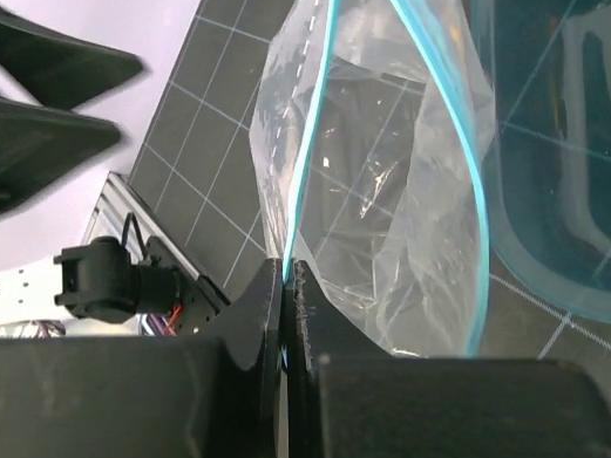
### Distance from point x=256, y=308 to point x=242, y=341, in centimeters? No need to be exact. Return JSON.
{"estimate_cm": 2}

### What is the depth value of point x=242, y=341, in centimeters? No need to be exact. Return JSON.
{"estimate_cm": 8}

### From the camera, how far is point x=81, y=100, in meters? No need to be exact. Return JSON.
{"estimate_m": 0.28}

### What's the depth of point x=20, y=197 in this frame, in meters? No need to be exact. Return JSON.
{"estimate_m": 0.24}

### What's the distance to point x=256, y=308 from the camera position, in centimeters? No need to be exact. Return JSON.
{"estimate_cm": 10}

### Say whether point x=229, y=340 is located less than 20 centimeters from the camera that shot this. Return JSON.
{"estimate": true}

